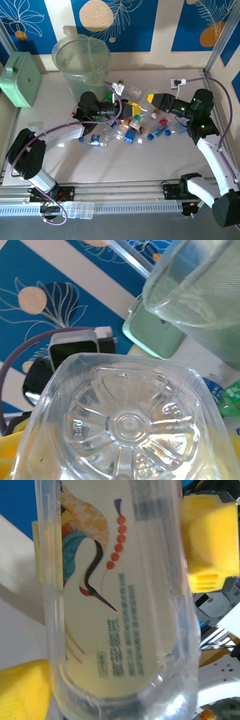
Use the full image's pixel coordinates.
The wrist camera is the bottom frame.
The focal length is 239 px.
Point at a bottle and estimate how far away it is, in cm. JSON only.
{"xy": [118, 589], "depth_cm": 8.4}
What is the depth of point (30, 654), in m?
0.490
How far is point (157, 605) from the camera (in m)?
0.081
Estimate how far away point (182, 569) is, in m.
0.085
